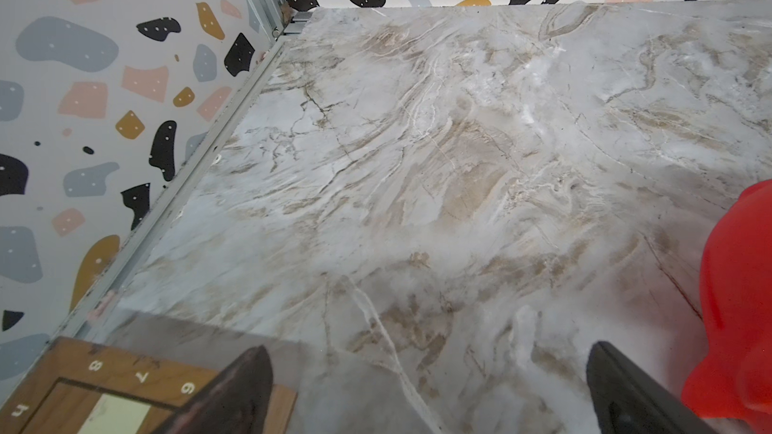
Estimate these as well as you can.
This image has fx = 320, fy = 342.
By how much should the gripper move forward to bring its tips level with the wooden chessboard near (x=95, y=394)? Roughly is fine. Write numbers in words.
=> Twenty-five millimetres
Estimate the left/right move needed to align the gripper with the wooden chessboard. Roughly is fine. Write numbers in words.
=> Left by one hundred fifty millimetres
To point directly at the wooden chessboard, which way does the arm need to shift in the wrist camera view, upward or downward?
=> Down
